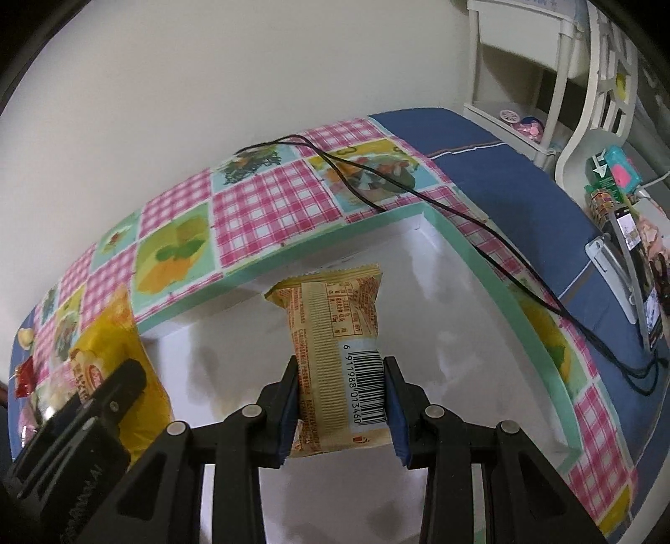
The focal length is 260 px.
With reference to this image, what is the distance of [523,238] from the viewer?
20.5 centimetres

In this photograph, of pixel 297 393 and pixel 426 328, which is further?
pixel 426 328

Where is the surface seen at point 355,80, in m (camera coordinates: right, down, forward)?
(0.026, -0.346, 0.308)

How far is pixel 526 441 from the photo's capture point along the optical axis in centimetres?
5.5

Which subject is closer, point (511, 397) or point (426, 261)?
point (511, 397)

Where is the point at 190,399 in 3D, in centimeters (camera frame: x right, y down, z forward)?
(-11.5, 8.0, 16.3)

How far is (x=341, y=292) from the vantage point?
11.8 cm

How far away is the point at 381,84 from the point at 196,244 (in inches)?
15.17

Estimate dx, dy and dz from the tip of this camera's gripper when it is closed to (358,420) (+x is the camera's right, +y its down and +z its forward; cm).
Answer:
(0.7, 1.4, -3.4)

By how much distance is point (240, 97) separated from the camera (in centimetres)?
27.0

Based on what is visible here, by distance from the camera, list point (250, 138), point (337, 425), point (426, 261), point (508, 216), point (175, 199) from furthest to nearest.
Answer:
point (250, 138), point (175, 199), point (508, 216), point (426, 261), point (337, 425)

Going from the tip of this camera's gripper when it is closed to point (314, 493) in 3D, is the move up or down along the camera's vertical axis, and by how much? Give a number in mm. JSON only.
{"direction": "down", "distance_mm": 88}

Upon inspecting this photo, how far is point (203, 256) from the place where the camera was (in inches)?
9.05

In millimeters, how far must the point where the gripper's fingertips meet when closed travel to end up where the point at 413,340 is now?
64

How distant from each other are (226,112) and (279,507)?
1.474 ft

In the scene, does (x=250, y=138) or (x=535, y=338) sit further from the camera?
(x=250, y=138)

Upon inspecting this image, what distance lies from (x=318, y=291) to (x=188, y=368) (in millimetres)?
140

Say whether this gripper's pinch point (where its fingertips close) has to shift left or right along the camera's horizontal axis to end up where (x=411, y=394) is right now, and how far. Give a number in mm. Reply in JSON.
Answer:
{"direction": "right", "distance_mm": 25}

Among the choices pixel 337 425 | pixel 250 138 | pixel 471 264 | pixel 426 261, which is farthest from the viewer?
pixel 250 138

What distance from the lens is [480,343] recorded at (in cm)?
16.1

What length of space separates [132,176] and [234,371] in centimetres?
35.4

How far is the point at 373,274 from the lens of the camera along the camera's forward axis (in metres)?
0.135

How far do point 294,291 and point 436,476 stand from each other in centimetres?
9.5

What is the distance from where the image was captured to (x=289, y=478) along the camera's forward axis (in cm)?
13.2

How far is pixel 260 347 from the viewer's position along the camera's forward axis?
17.9 centimetres

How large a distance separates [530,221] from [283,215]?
0.866ft

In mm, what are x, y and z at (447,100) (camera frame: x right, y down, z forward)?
(219, -394, 377)
